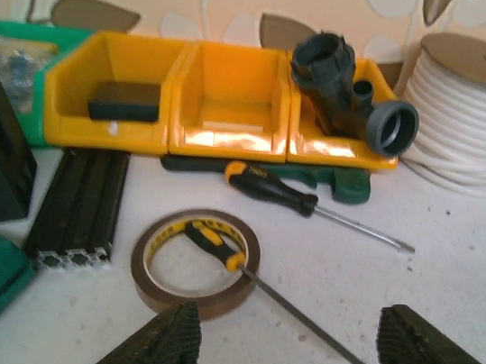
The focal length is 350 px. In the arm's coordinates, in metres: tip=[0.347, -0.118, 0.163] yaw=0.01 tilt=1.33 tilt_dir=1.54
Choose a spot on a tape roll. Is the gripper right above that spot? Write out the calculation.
Tape roll: pixel (197, 262)
Spot straight below the gripper: below the image
Error right in the image: about -0.063 m
Error up in the image: about 0.142 m
Image right, in the arm's axes = (cos(yaw), sin(yaw)) = (cos(0.01), sin(0.01)) = (1.000, 0.010)
Image up, in the arm's axes = (-sin(yaw), cos(yaw)) = (-0.010, 1.000)
Move = error right * image right + error up * image up = -0.063 * (1.000, 0.010) + 0.142 * (-0.010, 1.000) = (-0.064, 0.141) m
New position = tip + move = (0.347, -0.118) + (-0.064, 0.141) = (0.283, 0.023) m
Length of the move = sqrt((-0.064)^2 + 0.141^2) = 0.155 m
Lined up (within 0.02 m)? 0.155 >= 0.02, so no
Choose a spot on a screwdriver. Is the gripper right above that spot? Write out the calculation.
Screwdriver: pixel (267, 184)
Spot straight below the gripper: below the image
Error right in the image: about -0.010 m
Error up in the image: about 0.220 m
Image right, in the arm's axes = (cos(yaw), sin(yaw)) = (cos(0.01), sin(0.01)) = (1.000, 0.010)
Image up, in the arm's axes = (-sin(yaw), cos(yaw)) = (-0.010, 1.000)
Move = error right * image right + error up * image up = -0.010 * (1.000, 0.010) + 0.220 * (-0.010, 1.000) = (-0.012, 0.220) m
New position = tip + move = (0.347, -0.118) + (-0.012, 0.220) = (0.335, 0.102) m
Length of the move = sqrt((-0.012)^2 + 0.220^2) = 0.220 m
Lined up (within 0.02 m)? 0.220 >= 0.02, so no
